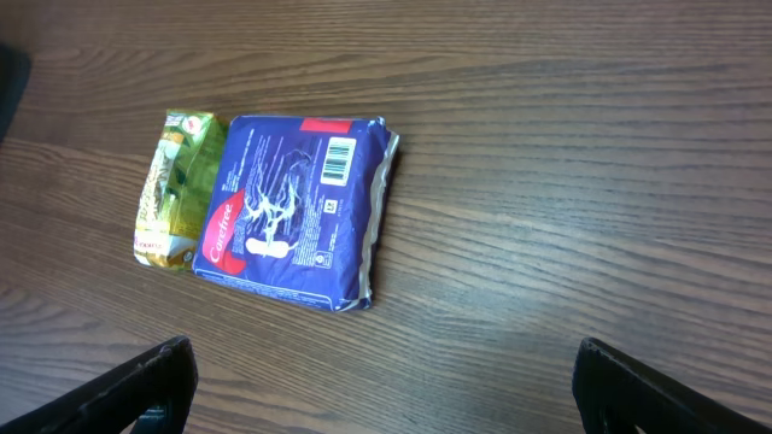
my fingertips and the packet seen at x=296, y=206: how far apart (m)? 0.176
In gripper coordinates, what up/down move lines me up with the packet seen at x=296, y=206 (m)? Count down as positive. 0.031
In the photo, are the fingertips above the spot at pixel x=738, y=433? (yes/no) Yes.
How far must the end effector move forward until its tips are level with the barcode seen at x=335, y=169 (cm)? 17.3
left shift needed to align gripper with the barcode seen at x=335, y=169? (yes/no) Yes.
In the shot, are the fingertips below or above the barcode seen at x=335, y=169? Below.
